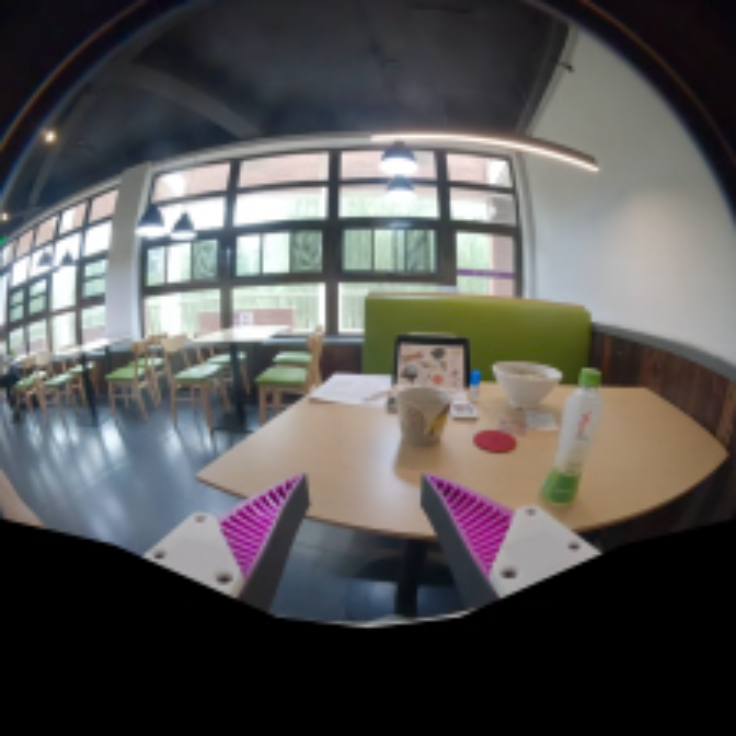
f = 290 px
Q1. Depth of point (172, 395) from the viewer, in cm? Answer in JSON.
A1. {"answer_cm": 202.0}

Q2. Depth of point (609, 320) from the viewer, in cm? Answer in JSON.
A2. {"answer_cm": 132.5}

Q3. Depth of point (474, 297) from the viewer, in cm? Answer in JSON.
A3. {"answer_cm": 138.4}

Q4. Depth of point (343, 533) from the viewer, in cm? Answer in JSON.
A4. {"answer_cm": 116.1}

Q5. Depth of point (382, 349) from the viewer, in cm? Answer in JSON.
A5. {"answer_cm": 149.9}

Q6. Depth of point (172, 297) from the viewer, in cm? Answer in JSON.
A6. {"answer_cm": 319.5}

